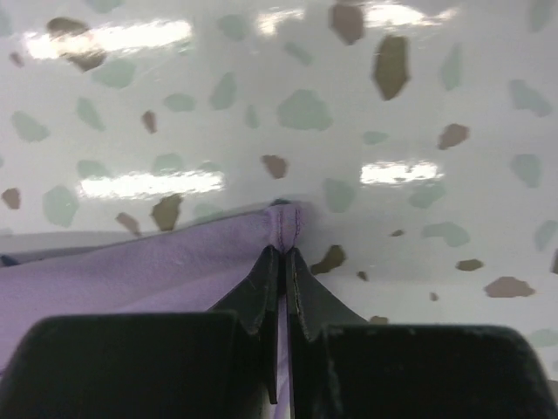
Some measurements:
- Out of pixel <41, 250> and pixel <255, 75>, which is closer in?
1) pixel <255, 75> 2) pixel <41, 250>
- 1)
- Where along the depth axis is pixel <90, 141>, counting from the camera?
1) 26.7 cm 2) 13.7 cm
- 2)
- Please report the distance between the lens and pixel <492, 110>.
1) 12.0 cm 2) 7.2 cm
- 1)
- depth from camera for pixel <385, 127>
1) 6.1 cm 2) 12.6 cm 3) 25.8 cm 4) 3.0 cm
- 2)
